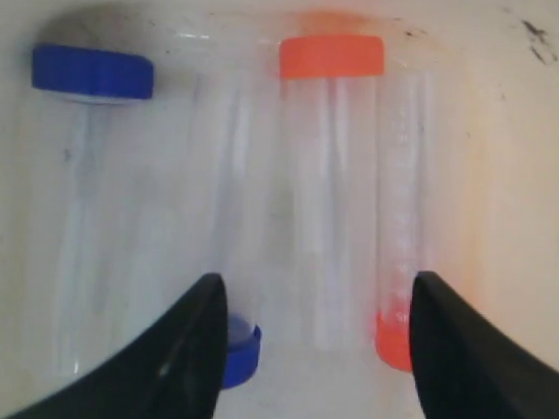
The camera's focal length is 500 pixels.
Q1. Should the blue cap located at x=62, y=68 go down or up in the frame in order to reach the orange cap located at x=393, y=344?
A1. down

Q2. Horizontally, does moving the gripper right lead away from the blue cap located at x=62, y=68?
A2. yep

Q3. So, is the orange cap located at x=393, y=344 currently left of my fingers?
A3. nope

